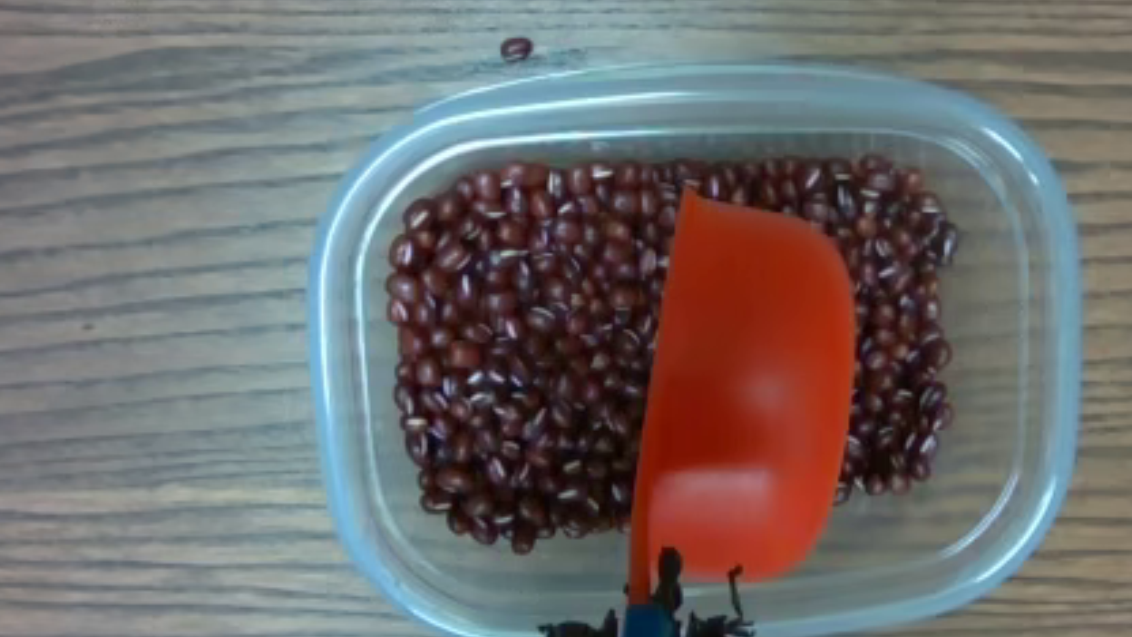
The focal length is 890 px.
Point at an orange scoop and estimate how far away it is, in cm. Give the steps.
Location: (757, 338)
Edges: (723, 575), (777, 217)
Size in pixels = √((777 - 723)² + (575 - 217)²) = 362 px
Real size ≈ 5.4 cm
Distance from the camera = focal length × real size / size in pixels = 890 × 5.4 / 362 = 13.3 cm
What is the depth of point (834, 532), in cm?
26.4
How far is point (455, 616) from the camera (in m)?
0.182
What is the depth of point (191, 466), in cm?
24.6
